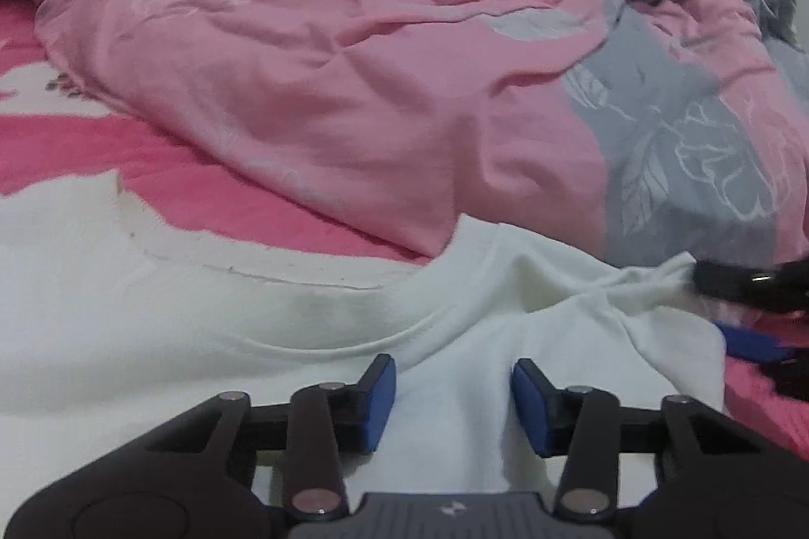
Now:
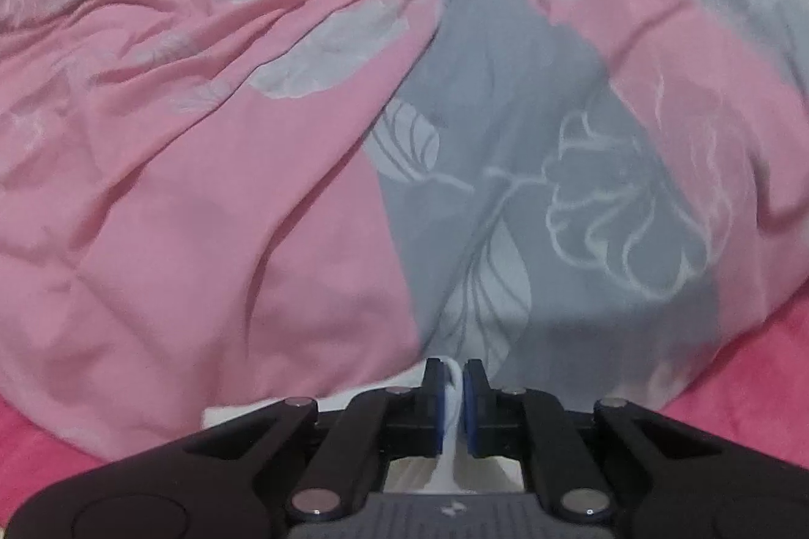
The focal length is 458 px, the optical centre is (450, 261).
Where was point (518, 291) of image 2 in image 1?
[660, 180]
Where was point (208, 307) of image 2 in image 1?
[465, 101]
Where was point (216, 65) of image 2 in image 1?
[448, 0]
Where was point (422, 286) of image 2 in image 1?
[602, 151]
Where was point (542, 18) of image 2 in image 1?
[677, 54]
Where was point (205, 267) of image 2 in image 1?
[464, 82]
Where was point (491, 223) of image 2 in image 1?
[645, 137]
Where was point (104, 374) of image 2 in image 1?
[335, 125]
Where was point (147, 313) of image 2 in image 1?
[409, 90]
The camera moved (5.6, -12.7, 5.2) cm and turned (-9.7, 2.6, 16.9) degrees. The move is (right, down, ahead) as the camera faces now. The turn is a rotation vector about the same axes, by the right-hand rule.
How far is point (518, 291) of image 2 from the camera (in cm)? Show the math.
In image 1: (660, 180)
Lens distortion: too large to triangulate
Depth by eye: about 17.4 cm
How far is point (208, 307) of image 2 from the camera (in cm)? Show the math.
In image 1: (465, 101)
Lens distortion: too large to triangulate
Depth by eye: about 14.7 cm
